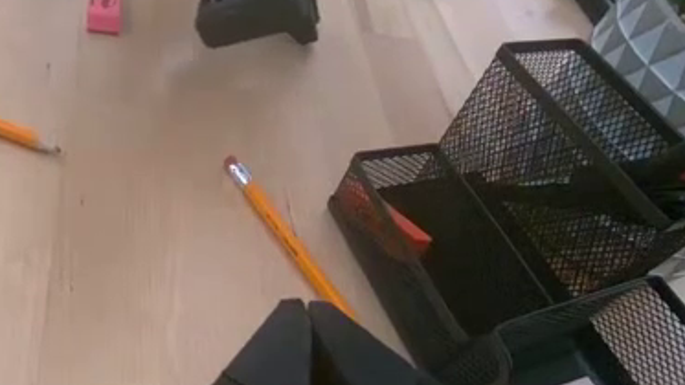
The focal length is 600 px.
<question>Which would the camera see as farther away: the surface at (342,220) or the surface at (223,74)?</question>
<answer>surface at (223,74)</answer>
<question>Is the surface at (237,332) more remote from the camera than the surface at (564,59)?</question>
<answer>no</answer>
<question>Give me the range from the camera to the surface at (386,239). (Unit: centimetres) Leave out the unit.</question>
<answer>28</answer>
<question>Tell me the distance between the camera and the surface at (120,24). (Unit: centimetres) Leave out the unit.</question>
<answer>35</answer>
